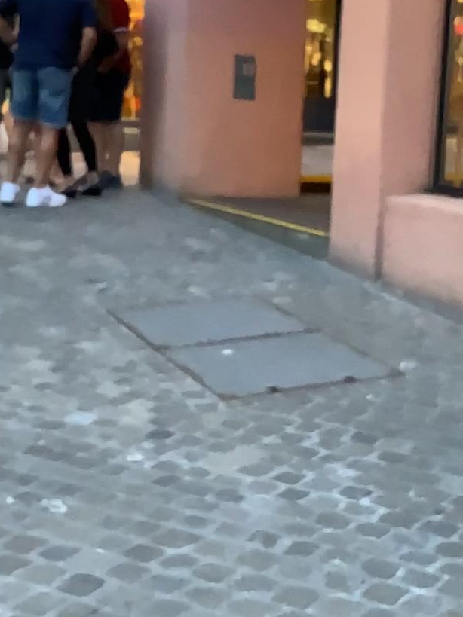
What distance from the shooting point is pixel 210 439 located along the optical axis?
3.70 m

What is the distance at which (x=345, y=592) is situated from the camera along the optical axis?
266 centimetres

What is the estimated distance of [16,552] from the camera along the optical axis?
2899 mm

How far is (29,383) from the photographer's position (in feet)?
14.1

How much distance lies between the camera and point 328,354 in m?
4.59

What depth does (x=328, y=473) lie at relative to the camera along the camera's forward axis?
134 inches
